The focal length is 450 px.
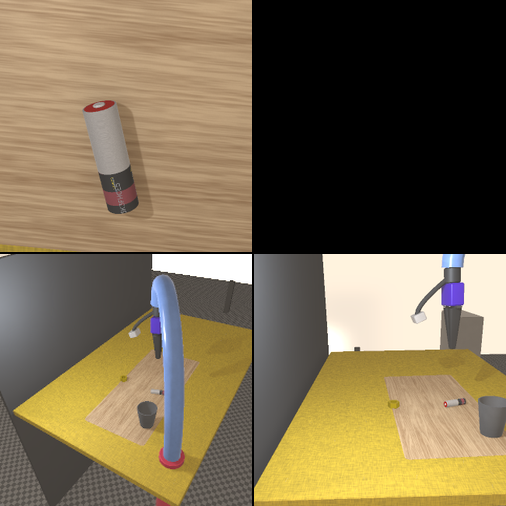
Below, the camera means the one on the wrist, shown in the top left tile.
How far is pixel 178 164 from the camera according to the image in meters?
0.293

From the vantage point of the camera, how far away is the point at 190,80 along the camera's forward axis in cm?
27.4

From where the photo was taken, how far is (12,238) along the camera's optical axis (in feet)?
1.039

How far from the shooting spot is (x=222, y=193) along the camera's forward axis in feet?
0.983

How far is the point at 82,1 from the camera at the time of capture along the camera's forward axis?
0.851ft

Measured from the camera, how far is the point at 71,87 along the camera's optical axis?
0.277 m

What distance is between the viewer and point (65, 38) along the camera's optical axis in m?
0.267

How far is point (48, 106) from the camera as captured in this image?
11.08 inches

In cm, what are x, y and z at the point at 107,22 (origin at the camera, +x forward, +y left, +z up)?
(26.3, 1.1, 6.0)

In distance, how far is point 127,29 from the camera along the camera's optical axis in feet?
0.867
